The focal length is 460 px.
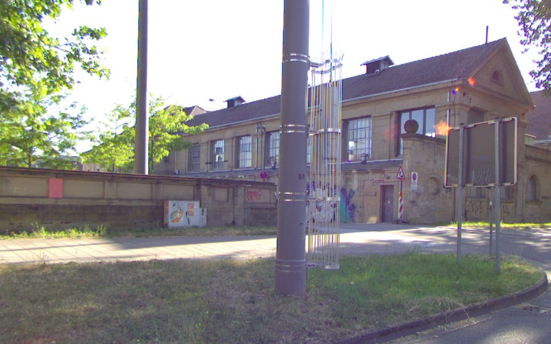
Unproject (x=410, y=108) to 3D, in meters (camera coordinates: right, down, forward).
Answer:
(8.50, -3.83, 29.55)

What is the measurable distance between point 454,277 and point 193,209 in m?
9.25

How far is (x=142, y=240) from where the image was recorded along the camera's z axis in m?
11.3

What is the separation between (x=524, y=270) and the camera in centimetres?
901

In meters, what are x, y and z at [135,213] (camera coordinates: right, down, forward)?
(-4.30, 1.23, 14.08)

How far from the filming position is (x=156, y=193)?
14.6m

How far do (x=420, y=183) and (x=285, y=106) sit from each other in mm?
19275

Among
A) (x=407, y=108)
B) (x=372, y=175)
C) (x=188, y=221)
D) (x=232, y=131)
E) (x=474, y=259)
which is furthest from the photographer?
(x=232, y=131)

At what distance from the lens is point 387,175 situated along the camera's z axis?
2507 centimetres

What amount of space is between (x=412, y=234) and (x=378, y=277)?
28.1 feet

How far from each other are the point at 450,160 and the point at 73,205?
32.6 feet

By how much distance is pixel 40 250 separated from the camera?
9.21 metres

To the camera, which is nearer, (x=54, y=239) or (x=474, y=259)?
(x=474, y=259)

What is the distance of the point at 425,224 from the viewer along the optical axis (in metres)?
20.4

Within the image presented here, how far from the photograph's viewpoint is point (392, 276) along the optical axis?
7.50 m

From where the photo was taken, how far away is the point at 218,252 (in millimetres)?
9807

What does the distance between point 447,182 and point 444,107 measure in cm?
1891

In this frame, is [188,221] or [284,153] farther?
[188,221]

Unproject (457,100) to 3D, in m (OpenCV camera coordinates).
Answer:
(10.27, -3.86, 26.55)

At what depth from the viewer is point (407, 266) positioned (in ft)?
28.3

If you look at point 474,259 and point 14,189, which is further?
point 14,189

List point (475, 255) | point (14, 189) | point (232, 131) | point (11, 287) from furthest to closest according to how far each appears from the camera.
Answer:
point (232, 131) → point (14, 189) → point (475, 255) → point (11, 287)

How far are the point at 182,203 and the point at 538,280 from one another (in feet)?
33.1
